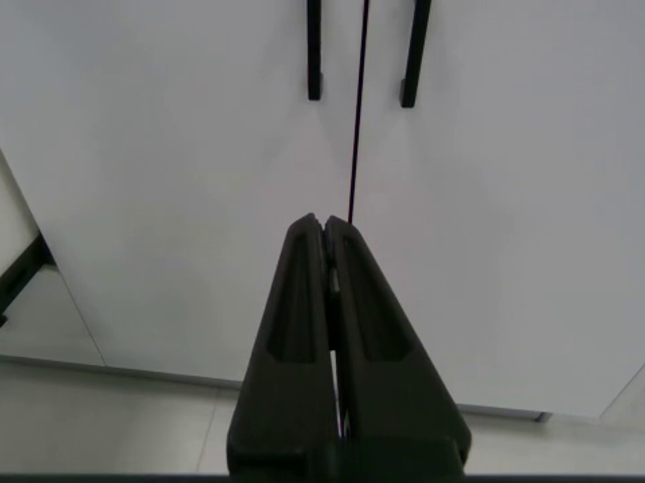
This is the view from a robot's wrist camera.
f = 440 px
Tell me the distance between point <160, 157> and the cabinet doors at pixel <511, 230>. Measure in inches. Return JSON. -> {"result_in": 13.8}
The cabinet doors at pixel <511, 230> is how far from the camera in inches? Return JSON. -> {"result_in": 17.3}
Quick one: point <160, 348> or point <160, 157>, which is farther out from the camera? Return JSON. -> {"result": "point <160, 348>"}
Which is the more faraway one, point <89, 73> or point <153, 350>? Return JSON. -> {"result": "point <153, 350>"}
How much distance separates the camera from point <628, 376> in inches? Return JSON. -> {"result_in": 22.3}
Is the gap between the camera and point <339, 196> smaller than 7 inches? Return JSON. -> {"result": false}
